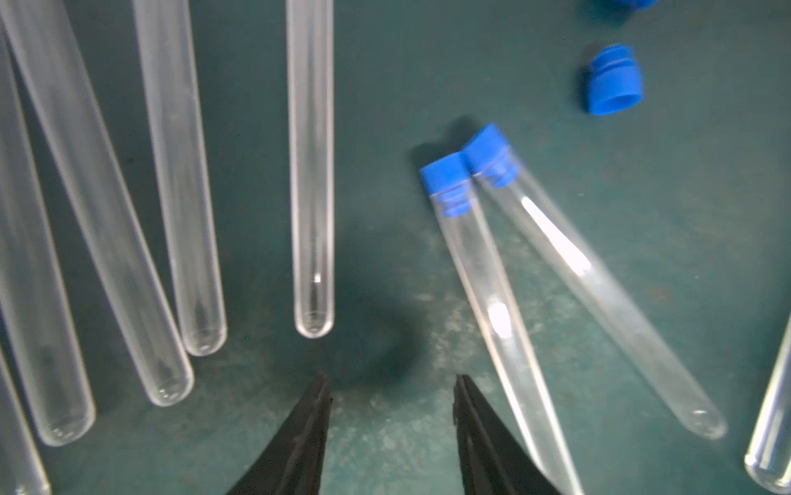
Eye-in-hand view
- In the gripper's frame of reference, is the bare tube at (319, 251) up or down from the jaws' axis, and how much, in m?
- Up: 0.037 m.
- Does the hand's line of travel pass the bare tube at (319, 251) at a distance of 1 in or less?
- No.
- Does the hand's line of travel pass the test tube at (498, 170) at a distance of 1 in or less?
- No.
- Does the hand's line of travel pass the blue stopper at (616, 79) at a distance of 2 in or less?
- No.
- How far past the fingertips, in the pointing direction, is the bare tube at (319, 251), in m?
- 0.031 m.
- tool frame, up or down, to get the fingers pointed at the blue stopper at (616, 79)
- Up.
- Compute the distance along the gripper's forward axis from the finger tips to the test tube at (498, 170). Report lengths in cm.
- 4.3 cm.
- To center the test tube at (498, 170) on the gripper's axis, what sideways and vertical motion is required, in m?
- Right: 0.040 m; up: 0.063 m.
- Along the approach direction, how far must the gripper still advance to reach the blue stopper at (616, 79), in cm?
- 5.3 cm.
